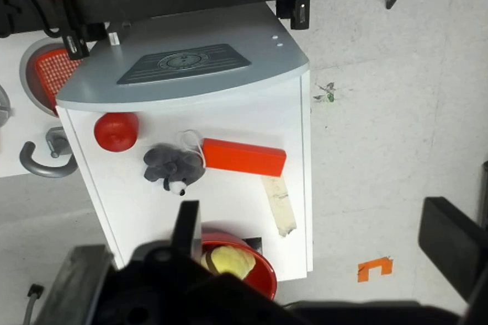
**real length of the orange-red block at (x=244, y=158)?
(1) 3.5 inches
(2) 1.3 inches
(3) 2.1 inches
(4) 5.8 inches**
1

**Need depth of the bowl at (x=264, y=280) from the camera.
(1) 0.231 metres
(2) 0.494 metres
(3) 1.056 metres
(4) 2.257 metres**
2

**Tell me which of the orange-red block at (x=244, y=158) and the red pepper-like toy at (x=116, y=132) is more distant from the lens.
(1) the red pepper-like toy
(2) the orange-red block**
2

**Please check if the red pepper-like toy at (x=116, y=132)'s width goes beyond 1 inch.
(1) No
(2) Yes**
2

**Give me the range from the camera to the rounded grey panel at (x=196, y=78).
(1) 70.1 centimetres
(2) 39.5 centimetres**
2

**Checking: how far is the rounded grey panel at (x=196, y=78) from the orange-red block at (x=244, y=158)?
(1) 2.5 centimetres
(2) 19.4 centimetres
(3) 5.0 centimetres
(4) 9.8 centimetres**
4

